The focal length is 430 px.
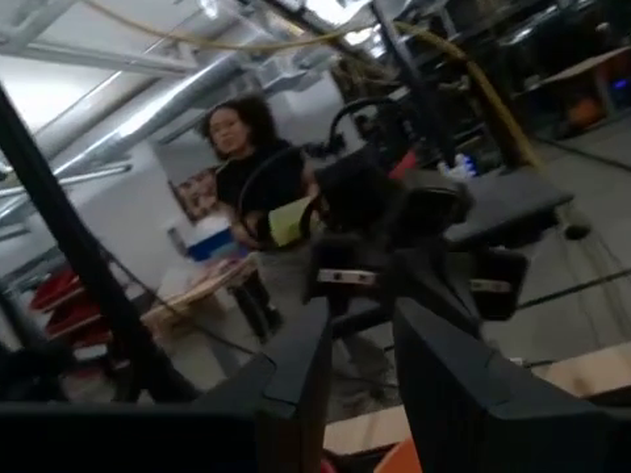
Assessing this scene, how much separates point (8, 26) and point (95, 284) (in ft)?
9.221

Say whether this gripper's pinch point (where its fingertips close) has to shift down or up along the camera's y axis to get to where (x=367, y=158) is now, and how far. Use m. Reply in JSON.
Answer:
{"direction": "up", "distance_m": 0.090}

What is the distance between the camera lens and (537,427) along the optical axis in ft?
0.158

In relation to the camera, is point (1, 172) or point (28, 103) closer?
point (28, 103)

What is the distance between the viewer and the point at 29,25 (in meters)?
2.571

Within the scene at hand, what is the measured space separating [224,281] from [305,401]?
221.3 cm

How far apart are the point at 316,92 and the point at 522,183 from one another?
401.6 cm

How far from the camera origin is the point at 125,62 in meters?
3.540

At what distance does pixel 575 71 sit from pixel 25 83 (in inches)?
216.55

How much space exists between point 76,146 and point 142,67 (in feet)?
4.072

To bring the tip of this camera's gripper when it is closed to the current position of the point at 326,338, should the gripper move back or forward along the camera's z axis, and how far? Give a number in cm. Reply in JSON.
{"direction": "back", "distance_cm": 2.6}

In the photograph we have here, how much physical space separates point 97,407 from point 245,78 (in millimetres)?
5103

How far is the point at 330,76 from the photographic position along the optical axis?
4754mm

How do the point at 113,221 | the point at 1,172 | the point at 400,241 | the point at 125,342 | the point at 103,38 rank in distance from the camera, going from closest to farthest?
the point at 400,241 < the point at 125,342 < the point at 103,38 < the point at 1,172 < the point at 113,221

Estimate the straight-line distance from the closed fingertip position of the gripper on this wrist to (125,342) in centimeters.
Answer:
54.5

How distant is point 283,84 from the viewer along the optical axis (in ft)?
15.659

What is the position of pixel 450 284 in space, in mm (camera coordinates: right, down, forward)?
(99, 35, 310)

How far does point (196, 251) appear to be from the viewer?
2671 millimetres

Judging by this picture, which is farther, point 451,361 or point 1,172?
point 1,172

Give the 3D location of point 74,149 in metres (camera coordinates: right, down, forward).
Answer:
(-2.469, -0.895, 4.370)

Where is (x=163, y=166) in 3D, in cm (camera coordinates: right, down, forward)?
(-165.0, -76.5, 464.4)

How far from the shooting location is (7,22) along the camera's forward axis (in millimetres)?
2525

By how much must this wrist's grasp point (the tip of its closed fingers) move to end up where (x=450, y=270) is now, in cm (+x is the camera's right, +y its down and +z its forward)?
(9.1, 0.7, 21.4)

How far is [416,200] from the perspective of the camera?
1.123 ft

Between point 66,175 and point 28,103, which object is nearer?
point 28,103

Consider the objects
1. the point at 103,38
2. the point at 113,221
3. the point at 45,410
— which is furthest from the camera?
the point at 113,221

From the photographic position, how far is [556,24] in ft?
15.443
